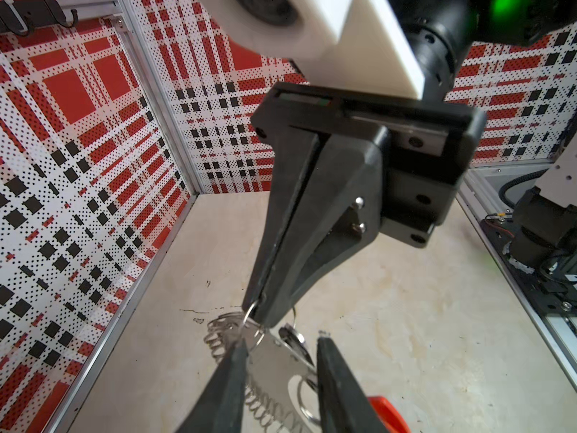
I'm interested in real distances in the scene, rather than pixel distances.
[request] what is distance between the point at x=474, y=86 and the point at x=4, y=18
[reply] Best guess: 0.833 m.
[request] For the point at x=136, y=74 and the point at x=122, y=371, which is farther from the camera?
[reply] The point at x=136, y=74 sits farther back.
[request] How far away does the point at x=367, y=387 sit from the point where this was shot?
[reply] About 0.354 m.
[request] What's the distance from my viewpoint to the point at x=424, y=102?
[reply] It's 0.097 m away.
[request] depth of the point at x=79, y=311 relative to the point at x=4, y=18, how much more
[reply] The gap is 0.154 m.
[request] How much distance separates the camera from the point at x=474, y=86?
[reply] Maybe 0.564 m.
